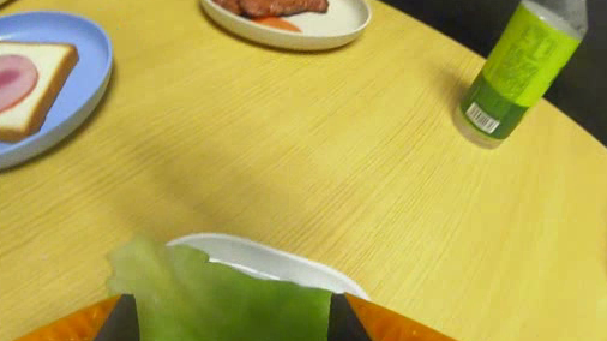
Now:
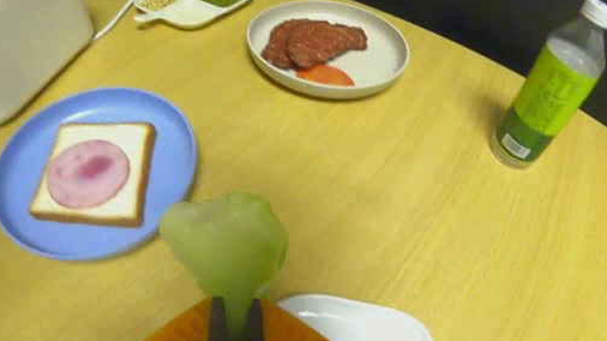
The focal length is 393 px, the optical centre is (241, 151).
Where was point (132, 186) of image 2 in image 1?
[33, 100]
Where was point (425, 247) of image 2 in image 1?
[368, 208]
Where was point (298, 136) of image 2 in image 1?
[232, 76]
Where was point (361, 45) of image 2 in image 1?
[321, 7]
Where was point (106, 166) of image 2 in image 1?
[12, 78]
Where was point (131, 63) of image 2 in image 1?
[77, 0]
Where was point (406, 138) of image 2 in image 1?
[356, 95]
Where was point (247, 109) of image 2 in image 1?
[184, 47]
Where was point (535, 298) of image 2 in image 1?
[504, 287]
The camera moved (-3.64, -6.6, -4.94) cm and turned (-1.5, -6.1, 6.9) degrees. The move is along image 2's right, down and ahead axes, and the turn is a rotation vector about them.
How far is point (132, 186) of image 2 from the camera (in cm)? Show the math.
Match in image 1: (33, 100)
Lens distortion: too large to triangulate
Depth by eye ~ 31.4 cm
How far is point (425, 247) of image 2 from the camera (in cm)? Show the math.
Match in image 1: (368, 208)
Lens distortion: too large to triangulate
Depth by eye ~ 29.2 cm
